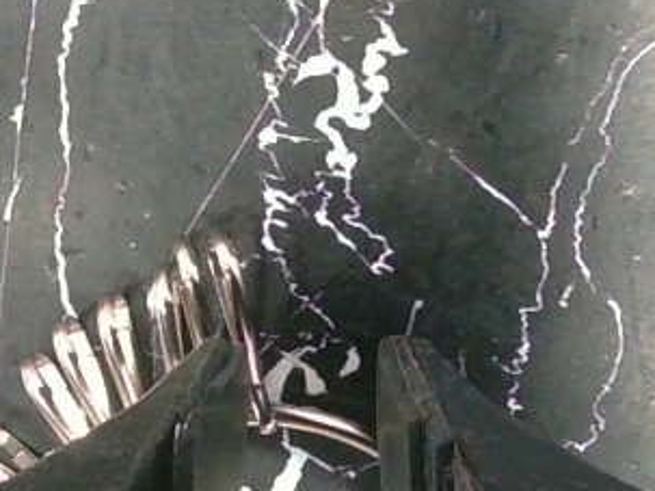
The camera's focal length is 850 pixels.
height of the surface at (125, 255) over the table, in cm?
0.0
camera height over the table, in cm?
14.3
